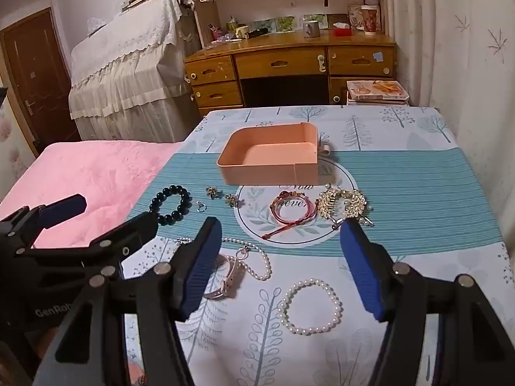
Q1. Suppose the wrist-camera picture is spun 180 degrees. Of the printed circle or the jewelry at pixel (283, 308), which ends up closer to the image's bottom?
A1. The printed circle.

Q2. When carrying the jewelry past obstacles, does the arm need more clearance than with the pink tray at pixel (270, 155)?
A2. No.

